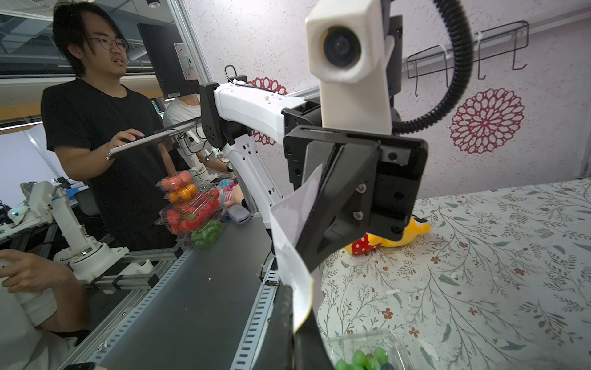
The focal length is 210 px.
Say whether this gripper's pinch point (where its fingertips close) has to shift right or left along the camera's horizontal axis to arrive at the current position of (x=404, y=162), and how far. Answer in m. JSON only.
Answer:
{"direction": "right", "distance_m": 0.067}

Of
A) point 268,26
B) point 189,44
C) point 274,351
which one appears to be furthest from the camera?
point 189,44

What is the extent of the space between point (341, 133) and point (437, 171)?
0.678 meters

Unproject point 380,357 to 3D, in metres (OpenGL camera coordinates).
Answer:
(0.123, -0.230, -0.289)

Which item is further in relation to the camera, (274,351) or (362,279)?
(362,279)

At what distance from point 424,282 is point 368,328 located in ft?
0.476

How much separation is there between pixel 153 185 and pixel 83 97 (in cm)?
36.7

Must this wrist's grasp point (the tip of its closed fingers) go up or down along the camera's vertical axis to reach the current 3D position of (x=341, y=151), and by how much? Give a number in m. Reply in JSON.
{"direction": "up", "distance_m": 0.068}

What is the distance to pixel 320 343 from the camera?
0.064m

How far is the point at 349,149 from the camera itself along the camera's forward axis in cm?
12.9

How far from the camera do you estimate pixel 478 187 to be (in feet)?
2.165

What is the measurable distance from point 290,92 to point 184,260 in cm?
63.1

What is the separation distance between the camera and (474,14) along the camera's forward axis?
49.7 centimetres

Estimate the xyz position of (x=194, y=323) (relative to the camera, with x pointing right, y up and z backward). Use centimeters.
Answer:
(-22.8, -30.8, -48.0)

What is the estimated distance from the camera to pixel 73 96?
0.734 meters

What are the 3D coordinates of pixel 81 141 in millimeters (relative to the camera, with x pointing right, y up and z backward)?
(-751, 131, -731)

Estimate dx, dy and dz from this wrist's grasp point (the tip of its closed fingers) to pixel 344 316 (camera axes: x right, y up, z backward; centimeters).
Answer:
(9.9, -19.1, -30.3)

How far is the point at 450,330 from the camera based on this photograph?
0.333 metres

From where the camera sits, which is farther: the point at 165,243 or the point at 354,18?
the point at 165,243

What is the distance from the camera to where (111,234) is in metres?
0.892

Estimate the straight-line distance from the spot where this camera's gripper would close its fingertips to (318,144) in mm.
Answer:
89

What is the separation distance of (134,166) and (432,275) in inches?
40.44

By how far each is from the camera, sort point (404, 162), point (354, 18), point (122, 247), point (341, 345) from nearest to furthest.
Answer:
point (354, 18) → point (404, 162) → point (341, 345) → point (122, 247)

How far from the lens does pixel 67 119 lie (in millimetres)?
714

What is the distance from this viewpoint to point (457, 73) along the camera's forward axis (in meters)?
0.113

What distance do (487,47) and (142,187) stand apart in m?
1.190
